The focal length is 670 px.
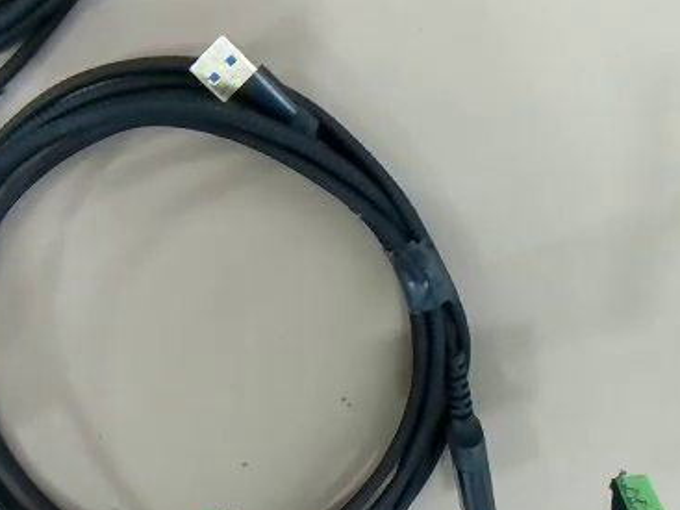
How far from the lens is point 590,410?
21.5 cm

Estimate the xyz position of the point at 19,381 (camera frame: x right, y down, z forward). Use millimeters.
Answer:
(-98, 36, 185)

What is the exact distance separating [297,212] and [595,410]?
12.3cm

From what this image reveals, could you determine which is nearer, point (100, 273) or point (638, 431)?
point (100, 273)

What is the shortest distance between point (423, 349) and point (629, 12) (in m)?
0.122

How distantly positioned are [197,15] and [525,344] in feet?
0.455

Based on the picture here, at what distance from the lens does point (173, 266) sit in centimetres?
18.5

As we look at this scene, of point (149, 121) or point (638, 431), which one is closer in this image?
point (149, 121)

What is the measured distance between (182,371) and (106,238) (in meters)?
0.045

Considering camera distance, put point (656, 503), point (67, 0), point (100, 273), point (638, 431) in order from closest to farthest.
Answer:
point (656, 503) → point (67, 0) → point (100, 273) → point (638, 431)

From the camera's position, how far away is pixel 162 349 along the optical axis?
190 mm

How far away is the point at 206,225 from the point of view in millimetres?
184

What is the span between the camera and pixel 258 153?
0.594ft

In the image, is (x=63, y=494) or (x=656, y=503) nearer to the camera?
(x=656, y=503)

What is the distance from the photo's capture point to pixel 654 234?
20.3 centimetres

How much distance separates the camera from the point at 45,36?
163 mm

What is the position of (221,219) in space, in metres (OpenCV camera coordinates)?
(-0.033, -0.010, 0.184)

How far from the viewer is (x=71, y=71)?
169 mm

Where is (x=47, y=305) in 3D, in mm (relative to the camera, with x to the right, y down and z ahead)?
(-85, 13, 182)

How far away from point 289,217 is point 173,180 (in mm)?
34

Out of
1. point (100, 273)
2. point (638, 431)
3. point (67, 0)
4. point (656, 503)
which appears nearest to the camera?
point (656, 503)

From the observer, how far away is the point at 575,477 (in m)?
0.221

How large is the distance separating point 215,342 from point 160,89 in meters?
0.072
